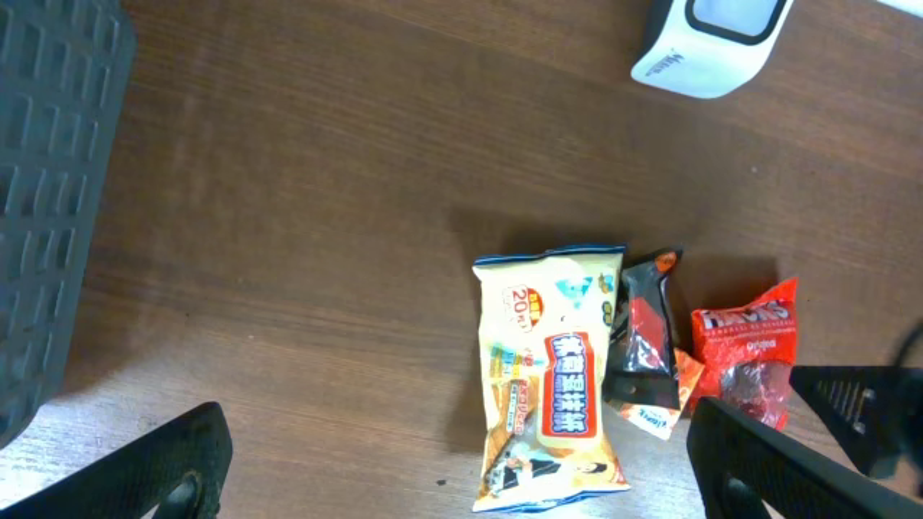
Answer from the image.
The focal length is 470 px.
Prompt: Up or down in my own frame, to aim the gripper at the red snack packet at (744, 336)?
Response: down

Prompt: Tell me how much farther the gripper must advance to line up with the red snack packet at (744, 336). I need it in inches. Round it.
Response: roughly 10 in

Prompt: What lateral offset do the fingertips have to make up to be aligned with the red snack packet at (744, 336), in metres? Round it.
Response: 0.24 m to the right

